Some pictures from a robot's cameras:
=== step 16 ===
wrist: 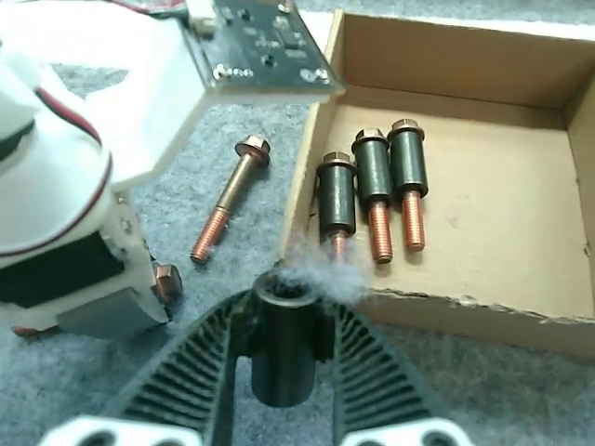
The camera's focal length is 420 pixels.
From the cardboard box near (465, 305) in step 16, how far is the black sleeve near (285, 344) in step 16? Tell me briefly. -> About 7.4 cm.
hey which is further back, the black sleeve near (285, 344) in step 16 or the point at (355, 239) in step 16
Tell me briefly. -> The point at (355, 239) in step 16 sits farther back.
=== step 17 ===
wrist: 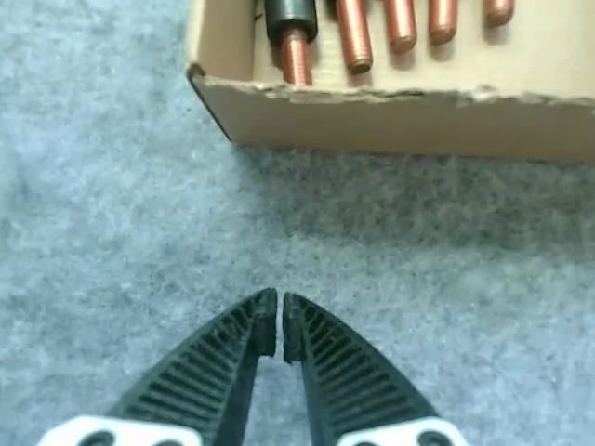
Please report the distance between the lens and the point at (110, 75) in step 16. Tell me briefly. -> Depth: 27.2 cm.
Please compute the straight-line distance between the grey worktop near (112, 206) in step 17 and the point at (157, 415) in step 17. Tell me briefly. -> Just about 8.8 cm.
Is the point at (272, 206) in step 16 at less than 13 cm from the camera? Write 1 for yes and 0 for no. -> 0
